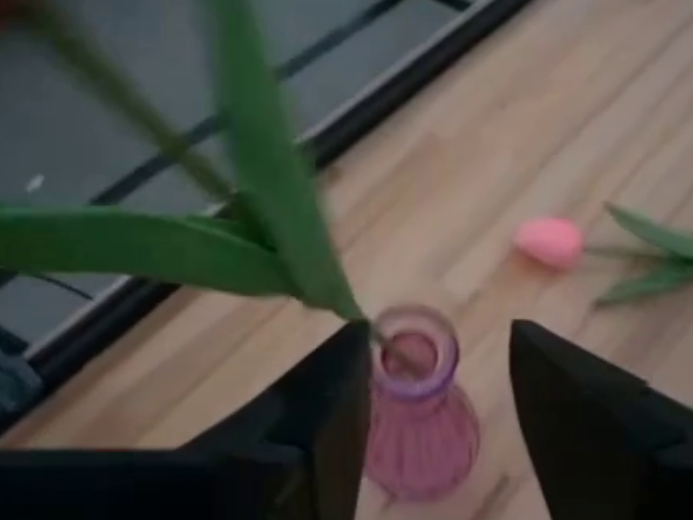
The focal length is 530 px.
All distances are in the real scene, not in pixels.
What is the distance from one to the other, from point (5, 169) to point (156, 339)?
1.70m

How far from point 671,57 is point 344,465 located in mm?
504

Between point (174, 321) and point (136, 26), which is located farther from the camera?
point (136, 26)

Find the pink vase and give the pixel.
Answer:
(413, 405)

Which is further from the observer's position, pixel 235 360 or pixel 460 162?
pixel 460 162

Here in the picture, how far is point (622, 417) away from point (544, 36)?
0.49 metres

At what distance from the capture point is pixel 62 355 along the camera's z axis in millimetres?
352

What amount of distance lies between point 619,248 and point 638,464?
1.071 ft

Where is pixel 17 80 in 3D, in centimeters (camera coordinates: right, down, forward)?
(-118.0, -64.8, 198.7)

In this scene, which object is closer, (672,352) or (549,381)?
(549,381)

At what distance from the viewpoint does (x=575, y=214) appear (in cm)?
36.6

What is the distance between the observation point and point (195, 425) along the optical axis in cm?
32.9

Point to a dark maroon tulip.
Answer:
(264,153)

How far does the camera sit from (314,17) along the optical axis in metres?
1.89

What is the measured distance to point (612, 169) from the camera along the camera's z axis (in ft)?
1.25

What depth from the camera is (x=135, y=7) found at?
82.12 inches

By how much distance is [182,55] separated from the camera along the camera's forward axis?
1.89 metres

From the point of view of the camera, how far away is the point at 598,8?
48.0 cm

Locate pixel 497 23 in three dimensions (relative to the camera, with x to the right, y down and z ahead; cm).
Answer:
(14.3, -22.3, 47.9)
